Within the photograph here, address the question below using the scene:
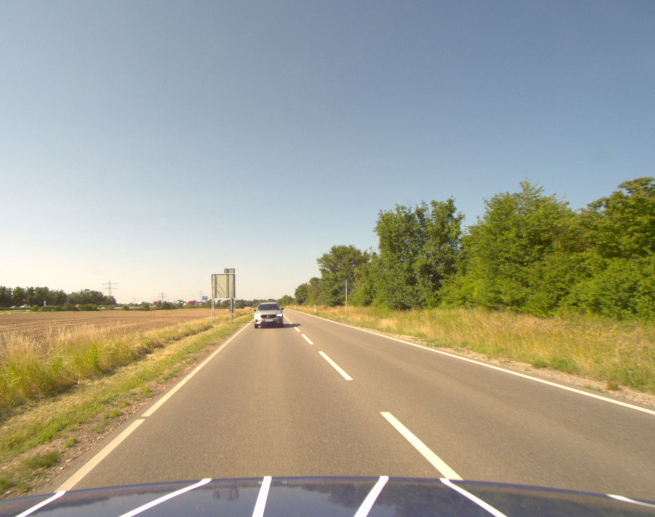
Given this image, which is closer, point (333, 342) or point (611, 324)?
point (611, 324)

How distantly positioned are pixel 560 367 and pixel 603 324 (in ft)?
14.3

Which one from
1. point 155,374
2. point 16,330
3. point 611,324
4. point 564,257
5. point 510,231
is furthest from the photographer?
point 16,330

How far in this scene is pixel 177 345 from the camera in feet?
44.1

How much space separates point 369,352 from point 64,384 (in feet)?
27.7

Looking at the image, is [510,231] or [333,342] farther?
[510,231]

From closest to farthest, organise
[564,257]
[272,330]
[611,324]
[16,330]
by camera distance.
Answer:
1. [611,324]
2. [564,257]
3. [272,330]
4. [16,330]

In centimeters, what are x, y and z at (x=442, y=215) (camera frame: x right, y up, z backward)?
(680, 248, -2349)

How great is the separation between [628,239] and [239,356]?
11398mm

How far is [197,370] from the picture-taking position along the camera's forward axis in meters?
8.18

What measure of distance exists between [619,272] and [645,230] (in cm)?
160

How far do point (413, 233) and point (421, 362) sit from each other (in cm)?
1726

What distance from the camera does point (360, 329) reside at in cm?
1965

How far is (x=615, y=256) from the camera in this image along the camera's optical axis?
1198 cm

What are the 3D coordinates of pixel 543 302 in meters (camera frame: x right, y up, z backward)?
(7.34, -1.65, -13.45)

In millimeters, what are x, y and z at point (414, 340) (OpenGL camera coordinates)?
(3359, -3346, -14359)

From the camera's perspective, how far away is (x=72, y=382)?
6.89 meters

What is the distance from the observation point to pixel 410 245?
80.6 ft

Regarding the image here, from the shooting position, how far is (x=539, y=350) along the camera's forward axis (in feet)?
28.8

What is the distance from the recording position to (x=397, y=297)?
2411cm

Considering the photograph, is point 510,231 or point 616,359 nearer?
point 616,359

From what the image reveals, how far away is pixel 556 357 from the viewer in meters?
8.30

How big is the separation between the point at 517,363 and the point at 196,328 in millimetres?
16370
